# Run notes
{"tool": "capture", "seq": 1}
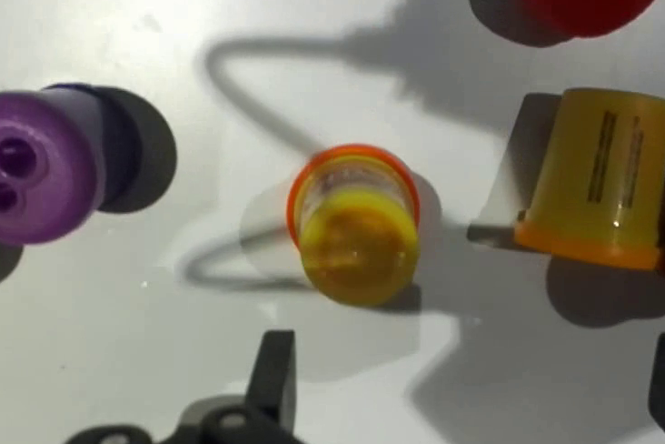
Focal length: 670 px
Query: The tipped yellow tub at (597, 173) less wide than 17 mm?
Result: no
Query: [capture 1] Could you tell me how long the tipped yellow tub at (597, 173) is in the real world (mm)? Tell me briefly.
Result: Estimated 57 mm.
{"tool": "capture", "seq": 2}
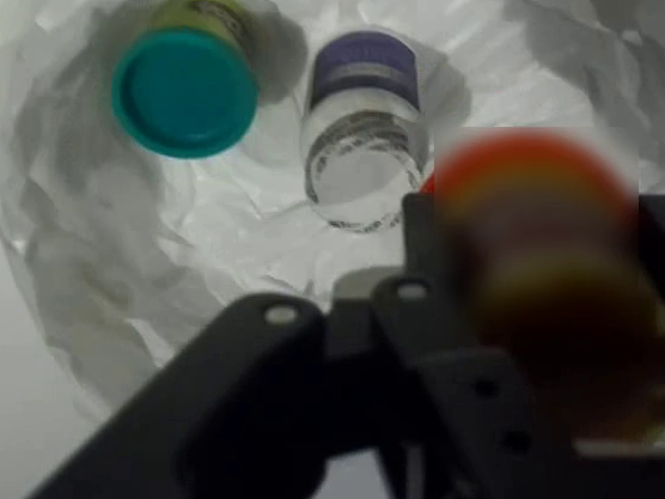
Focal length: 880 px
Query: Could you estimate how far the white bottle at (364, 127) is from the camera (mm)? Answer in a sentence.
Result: It's 288 mm away.
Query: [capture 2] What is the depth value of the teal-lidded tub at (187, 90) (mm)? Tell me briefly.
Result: Around 307 mm.
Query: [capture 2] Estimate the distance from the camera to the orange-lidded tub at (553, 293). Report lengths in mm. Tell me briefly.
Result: About 133 mm from the camera.
